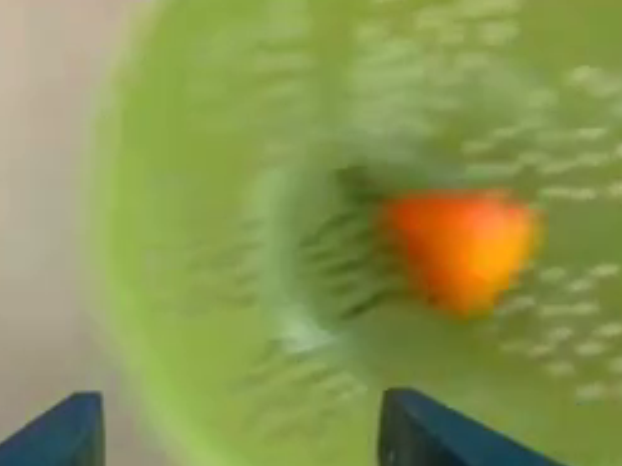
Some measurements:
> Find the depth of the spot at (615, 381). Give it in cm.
21.2 cm.
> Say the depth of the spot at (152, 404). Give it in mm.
150 mm.
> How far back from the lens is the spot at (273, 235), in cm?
21.9 cm.
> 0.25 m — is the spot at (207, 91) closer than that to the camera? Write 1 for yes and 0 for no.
1
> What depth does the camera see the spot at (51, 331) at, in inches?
13.8 in.
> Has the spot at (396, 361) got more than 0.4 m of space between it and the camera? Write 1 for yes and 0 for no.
0
